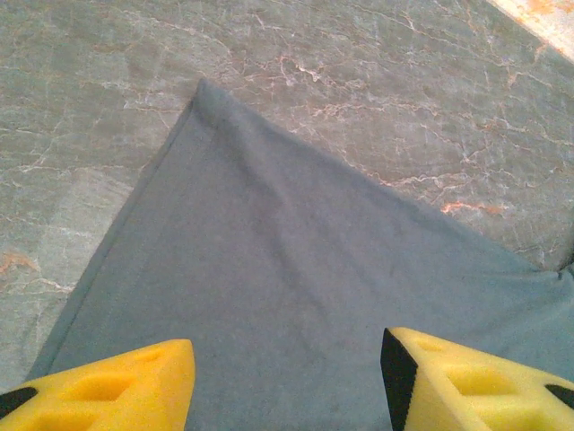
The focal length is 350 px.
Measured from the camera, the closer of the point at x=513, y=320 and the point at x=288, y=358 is the point at x=288, y=358.
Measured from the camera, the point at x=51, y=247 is twenty centimetres away.
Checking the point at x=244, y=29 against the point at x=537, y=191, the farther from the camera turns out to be the point at x=537, y=191.
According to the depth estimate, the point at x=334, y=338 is twenty-five centimetres from the camera.
